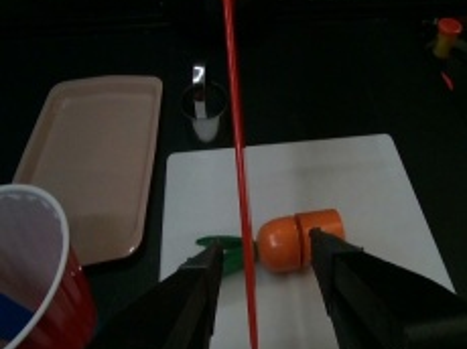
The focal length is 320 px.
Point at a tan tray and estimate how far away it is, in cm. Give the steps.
Position in the image: (90, 145)
Edges: (24, 157), (148, 175)
Size in pixels = sqrt((148 - 24)**2 + (175 - 157)**2) = 125 px
Actual size ~ 14.4 cm
Distance = focal length * actual size / size in pixels = 320 * 14.4 / 125 = 36.9 cm
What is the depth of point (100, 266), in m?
0.301
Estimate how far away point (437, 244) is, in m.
0.322
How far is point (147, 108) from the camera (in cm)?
40.8
